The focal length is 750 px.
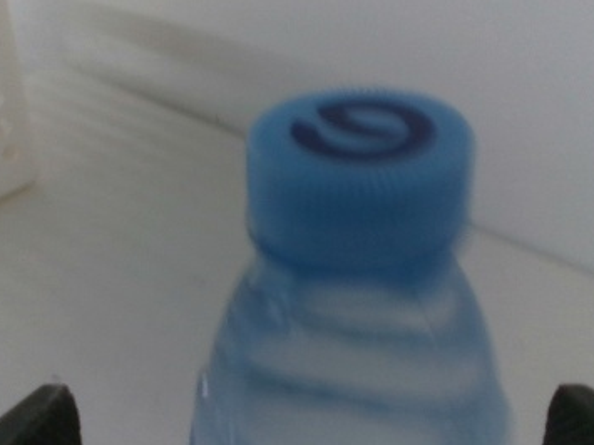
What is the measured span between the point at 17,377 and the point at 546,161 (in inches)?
9.41

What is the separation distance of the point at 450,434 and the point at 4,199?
26.6 centimetres

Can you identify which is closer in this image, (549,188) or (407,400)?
(407,400)

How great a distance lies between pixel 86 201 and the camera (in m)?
0.40

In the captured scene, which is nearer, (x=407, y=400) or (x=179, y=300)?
(x=407, y=400)

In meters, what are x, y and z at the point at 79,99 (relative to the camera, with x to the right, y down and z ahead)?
(-0.149, -0.085, 0.516)

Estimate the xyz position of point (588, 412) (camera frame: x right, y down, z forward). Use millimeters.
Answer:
(40, 26, 106)

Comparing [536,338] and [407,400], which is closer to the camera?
[407,400]

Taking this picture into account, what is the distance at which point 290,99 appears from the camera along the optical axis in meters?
0.42

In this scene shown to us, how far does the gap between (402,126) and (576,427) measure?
285 millimetres

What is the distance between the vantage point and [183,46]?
464 millimetres

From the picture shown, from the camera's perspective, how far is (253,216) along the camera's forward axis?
1.273ft

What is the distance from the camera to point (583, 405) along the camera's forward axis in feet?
0.35

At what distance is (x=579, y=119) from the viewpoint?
0.32m

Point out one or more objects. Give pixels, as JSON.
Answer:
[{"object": "bottle", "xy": [355, 275]}]

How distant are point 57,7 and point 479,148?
0.33 m

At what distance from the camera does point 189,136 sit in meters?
0.47

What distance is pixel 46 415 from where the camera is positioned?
101 mm
